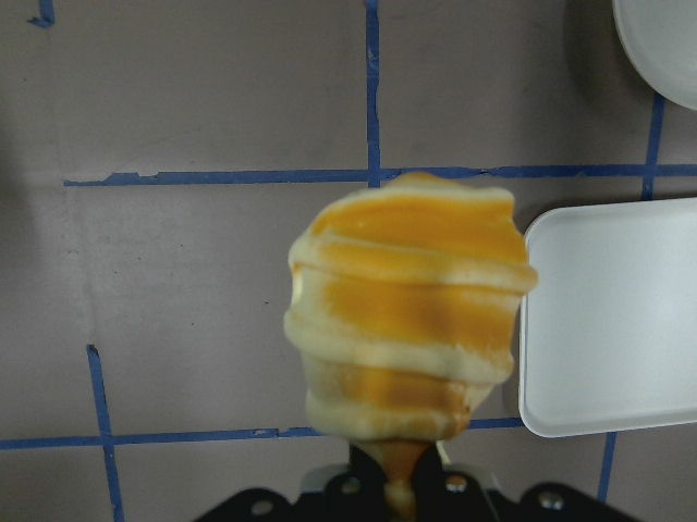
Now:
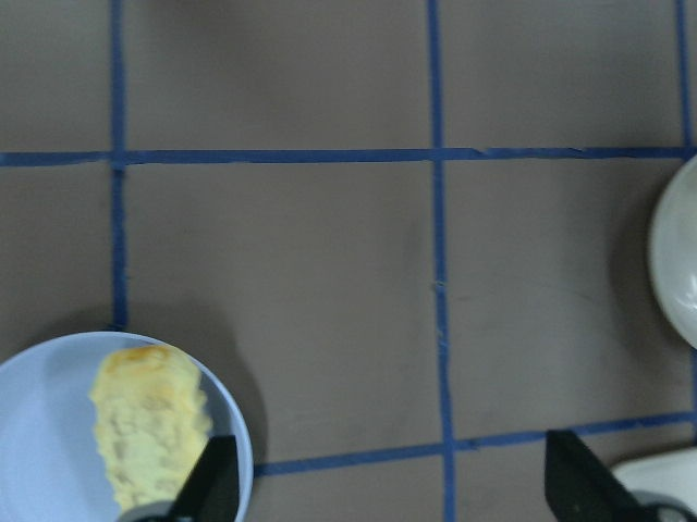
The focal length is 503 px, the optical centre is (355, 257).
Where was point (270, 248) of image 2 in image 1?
out of view
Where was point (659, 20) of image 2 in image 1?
out of view
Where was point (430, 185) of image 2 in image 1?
out of view
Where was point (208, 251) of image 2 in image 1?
out of view
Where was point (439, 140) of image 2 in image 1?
out of view
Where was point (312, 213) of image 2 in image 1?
out of view
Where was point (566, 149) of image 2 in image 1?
out of view
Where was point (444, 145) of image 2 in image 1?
out of view
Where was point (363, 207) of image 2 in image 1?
out of view
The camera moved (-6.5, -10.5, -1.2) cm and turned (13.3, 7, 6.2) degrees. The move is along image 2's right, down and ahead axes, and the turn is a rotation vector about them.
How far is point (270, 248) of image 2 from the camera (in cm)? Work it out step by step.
In image 1: out of view, so can't triangulate
Depth by eye ≈ 41.1 cm
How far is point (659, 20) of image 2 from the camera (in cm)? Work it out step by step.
In image 1: out of view, so can't triangulate
Depth by eye ≈ 47.8 cm
